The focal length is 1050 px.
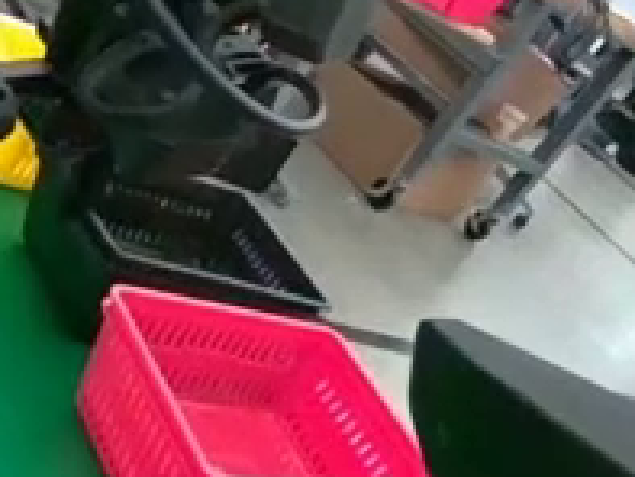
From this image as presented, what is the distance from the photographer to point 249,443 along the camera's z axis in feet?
1.731

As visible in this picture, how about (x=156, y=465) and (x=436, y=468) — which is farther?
(x=156, y=465)

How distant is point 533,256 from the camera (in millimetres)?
4318

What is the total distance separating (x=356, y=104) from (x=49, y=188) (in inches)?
131.35

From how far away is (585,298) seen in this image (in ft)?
13.858

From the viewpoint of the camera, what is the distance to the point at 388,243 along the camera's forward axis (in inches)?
136.37

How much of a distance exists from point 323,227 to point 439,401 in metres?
3.147

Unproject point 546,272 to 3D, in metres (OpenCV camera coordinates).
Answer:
(0.818, 0.121, 4.191)

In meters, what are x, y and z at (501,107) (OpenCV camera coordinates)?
(0.608, -0.454, 3.821)

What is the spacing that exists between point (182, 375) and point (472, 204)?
3576mm

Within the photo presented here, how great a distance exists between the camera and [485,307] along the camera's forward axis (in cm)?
352.7

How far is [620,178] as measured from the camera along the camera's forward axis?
521.3 centimetres

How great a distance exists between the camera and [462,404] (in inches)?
3.93

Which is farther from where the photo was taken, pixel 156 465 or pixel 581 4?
pixel 581 4

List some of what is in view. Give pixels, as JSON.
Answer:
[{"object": "basket", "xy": [188, 253]}]

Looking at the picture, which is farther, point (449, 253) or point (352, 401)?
point (449, 253)

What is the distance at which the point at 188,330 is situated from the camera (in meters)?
0.501

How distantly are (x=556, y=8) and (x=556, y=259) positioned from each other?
1.258 meters
